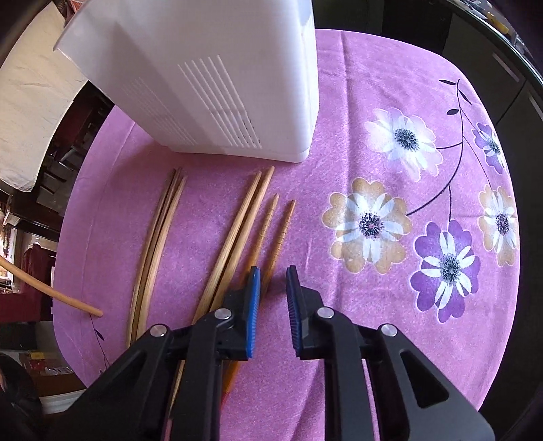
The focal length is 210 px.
So how far away from us is point (235,190) in this picture in meters? Reply in plain English.
Answer:
I'd estimate 0.154 m.
In the actual world, point (235,190) is how far from point (163,312) in meters? Reply in plain English.
Answer:
Around 0.113 m, point to point.
Estimate the distance that separates point (229,132) and point (427,300). Report lengths in meters. Reply in plain English.
Answer:
My estimate is 0.173 m.
How far does the camera sit from point (427,300) in meters? Reply in plain English.
Answer:
About 0.104 m.
Please estimate how far point (140,270) lies from point (402,213). Report lengths in meters. Reply in plain English.
Answer:
It's about 0.211 m.
Let me know the depth of point (140,270). Report lengths in meters. Reply in plain English.
Answer:
Somewhere near 0.153 m.
Compute the depth of point (229,132) in camera coordinates. Report lengths in meters. Reply in plain English.
Answer:
0.125 m.
